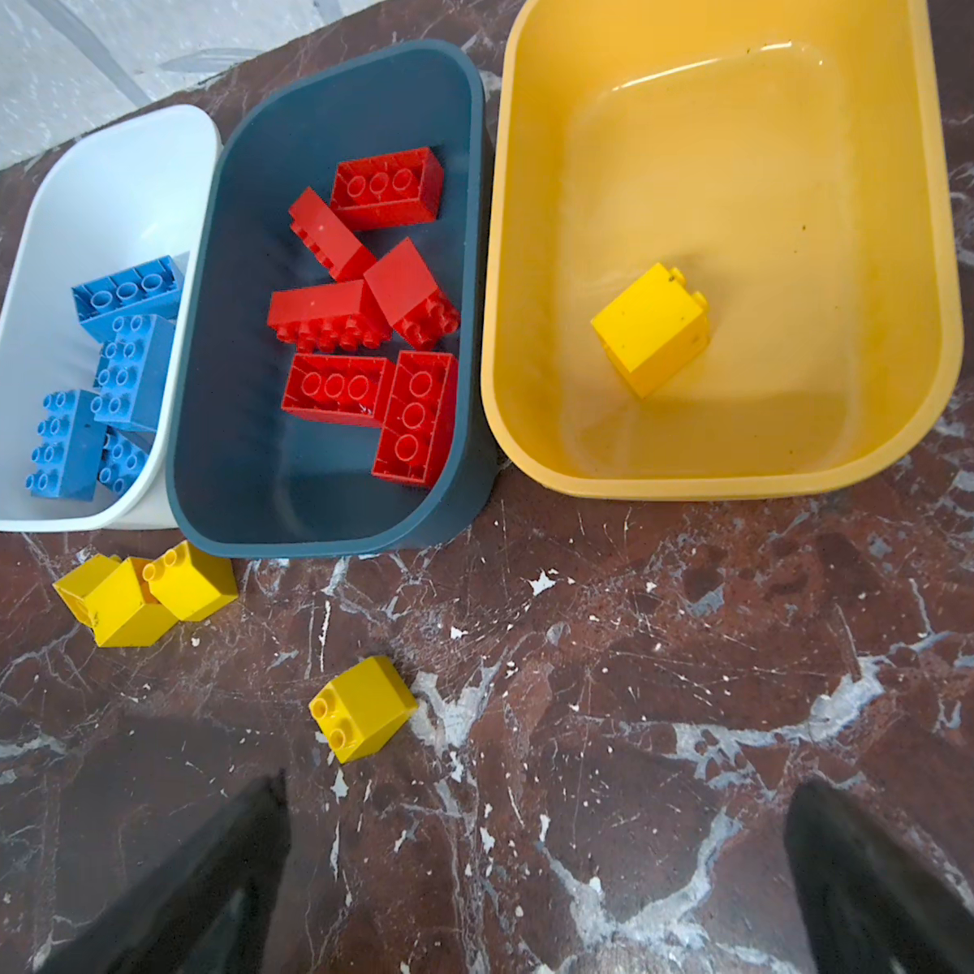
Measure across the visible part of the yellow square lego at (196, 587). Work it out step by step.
Actual span ≈ 4.1 cm
Edge pixels: (173, 548), (212, 613)
Span in the image = sqrt((212 - 173)^2 + (613 - 548)^2) = 76 px
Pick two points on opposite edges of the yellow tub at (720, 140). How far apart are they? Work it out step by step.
Actual span ≈ 16.6 cm
Edge pixels: (489, 249), (953, 249)
Span in the image = 953 - 489 = 464 px
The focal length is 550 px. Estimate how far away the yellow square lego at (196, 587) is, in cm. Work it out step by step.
Depth = focal length * actual span / span in the image = 550 * 4.1 / 76 = 29.7 cm
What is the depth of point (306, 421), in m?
0.330
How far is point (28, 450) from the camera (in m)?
0.347
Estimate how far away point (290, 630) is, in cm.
30.7
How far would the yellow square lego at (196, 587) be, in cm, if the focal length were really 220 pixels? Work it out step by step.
Depth = focal length * actual span / span in the image = 220 * 4.1 / 76 = 11.9 cm
